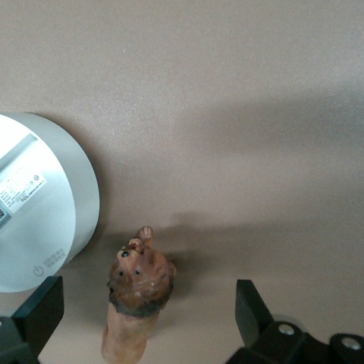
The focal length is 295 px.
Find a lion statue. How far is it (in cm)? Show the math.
Pixel: (140, 287)
Edges: (109, 291), (167, 302)
Span in pixels = sqrt((167 - 109)^2 + (302 - 291)^2) = 59 px
True span: about 3.0 cm
Distance = focal length * true span / span in pixels = 295 * 3.0 / 59 = 15.0 cm
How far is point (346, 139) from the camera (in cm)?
17.3
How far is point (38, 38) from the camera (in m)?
0.190
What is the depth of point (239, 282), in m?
0.144
